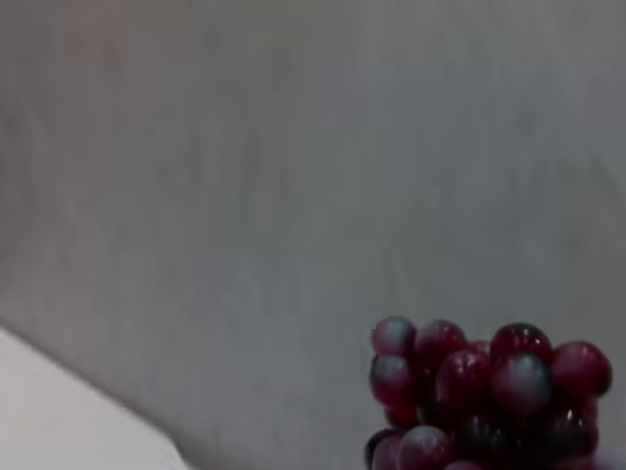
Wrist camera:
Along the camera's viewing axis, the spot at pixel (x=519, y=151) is 51.7 cm out.
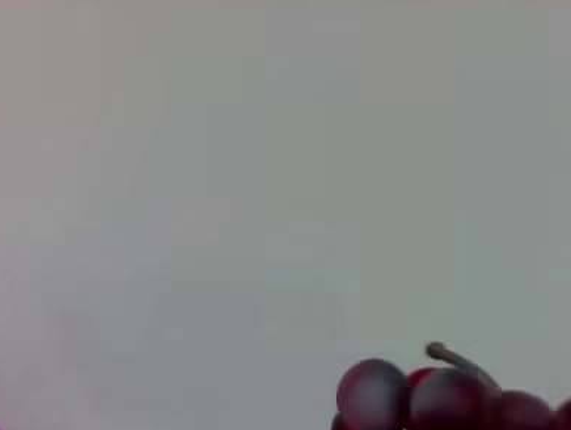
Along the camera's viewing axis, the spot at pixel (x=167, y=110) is 42.3 cm out.
